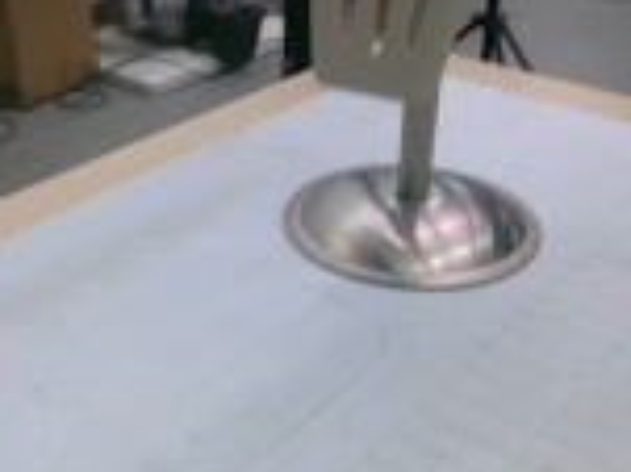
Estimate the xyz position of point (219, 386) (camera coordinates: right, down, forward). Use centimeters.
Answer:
(-4.4, 6.8, 40.4)

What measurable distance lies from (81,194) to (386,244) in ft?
0.643

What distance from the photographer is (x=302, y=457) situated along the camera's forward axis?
0.368 metres

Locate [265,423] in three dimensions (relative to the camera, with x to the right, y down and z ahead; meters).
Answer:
(-0.022, 0.080, 0.385)

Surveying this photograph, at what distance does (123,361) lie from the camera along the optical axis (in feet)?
1.368

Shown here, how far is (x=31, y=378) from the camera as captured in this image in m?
0.404

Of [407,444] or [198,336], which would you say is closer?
[407,444]

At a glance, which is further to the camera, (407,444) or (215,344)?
(215,344)

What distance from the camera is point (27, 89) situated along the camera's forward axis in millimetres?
2344

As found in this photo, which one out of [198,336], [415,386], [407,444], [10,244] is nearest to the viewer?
[407,444]

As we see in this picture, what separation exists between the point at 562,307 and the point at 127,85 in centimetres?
214.8

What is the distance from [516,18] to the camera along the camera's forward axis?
10.011 ft

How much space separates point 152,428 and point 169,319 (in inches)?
3.13

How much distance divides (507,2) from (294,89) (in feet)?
8.560

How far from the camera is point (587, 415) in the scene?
397mm

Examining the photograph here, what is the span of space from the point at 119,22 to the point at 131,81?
282 millimetres

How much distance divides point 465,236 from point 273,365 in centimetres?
15.9

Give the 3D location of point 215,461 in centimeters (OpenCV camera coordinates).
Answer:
(-4.1, 9.2, 36.4)

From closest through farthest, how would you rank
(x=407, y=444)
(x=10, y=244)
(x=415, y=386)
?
(x=407, y=444)
(x=415, y=386)
(x=10, y=244)

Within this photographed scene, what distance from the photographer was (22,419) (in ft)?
1.247

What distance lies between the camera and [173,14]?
2617 mm

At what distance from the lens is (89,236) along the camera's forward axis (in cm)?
51.9
